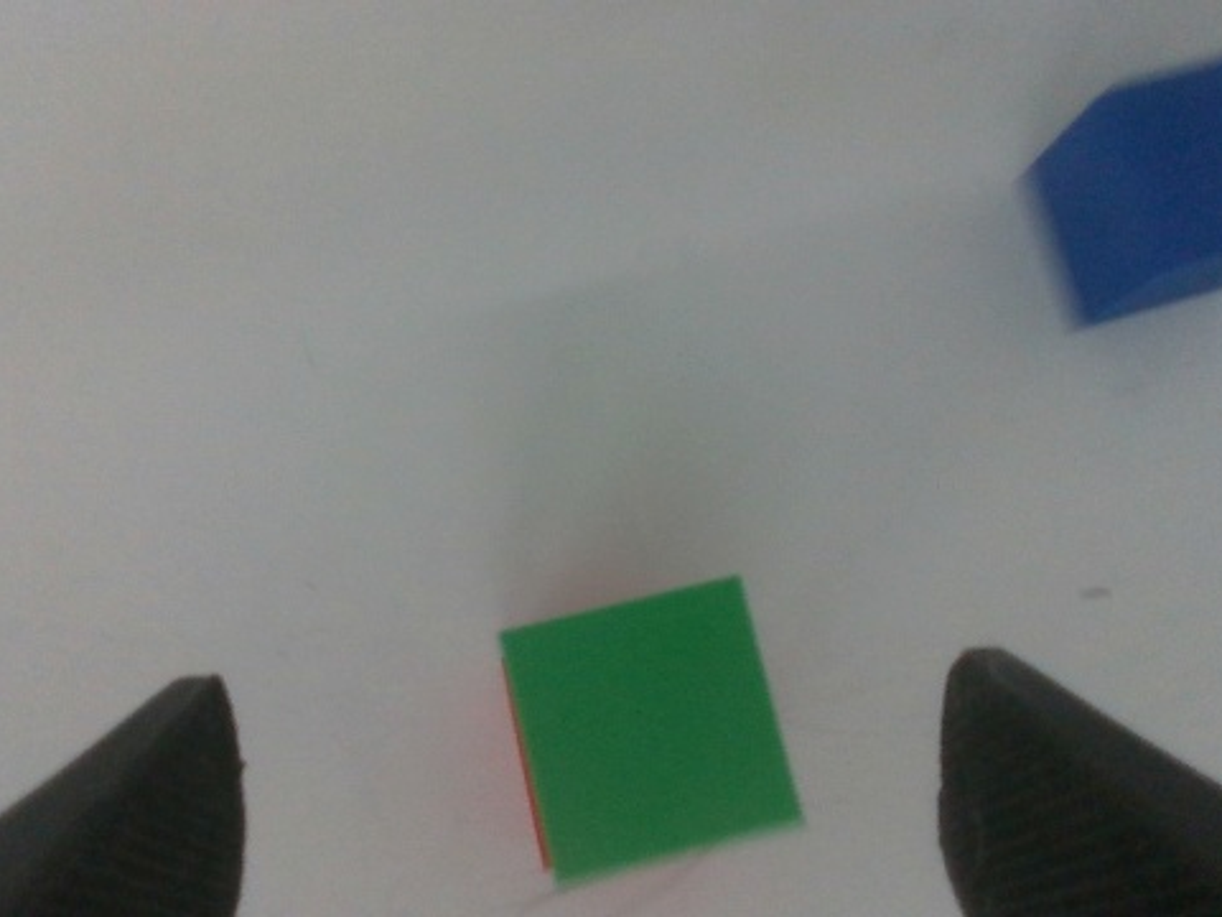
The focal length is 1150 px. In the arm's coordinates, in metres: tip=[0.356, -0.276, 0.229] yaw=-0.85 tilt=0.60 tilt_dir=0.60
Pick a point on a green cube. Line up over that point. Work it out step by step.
Green cube: at (647, 727)
Where the gripper would land: (552, 749)
Offset right in the image ≈ 0.018 m
Offset up in the image ≈ 0.003 m
Image right, in the arm's axes = (cos(yaw), sin(yaw)) = (cos(-0.85), sin(-0.85)) = (0.660, -0.751)
Image up, in the arm's axes = (-sin(yaw), cos(yaw)) = (0.751, 0.660)
Move = offset right * image right + offset up * image up = 0.018 * (0.660, -0.751) + 0.003 * (0.751, 0.660) = (0.014, -0.012) m
Target = tip + move = (0.356, -0.276) + (0.014, -0.012) = (0.370, -0.288) m
Distance to move = sqrt(0.014^2 + (-0.012)^2) = 0.018 m
Lined up already (within 0.02 m)? 0.018 < 0.02, so yes
